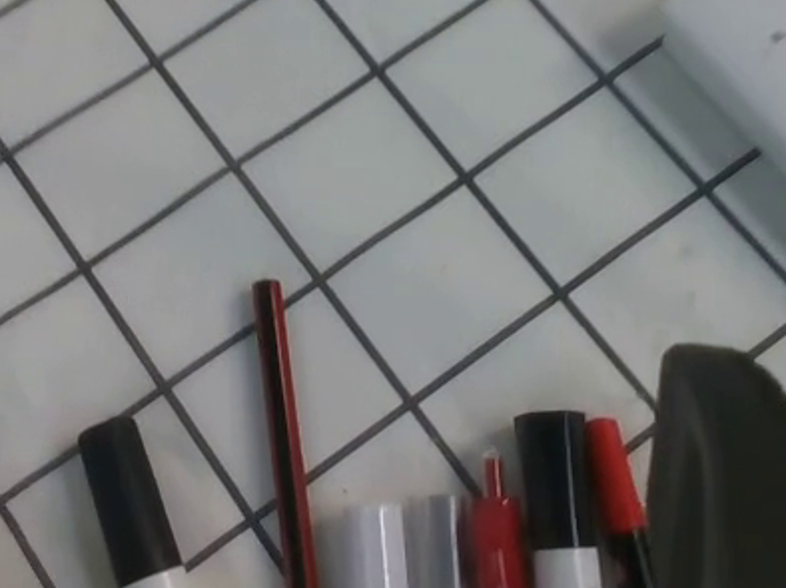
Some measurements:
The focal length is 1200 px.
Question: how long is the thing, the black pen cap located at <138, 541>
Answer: 0.037 m.

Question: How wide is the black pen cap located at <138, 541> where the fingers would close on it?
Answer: 0.015 m.

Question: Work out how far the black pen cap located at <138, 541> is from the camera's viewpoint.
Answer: 0.277 m.

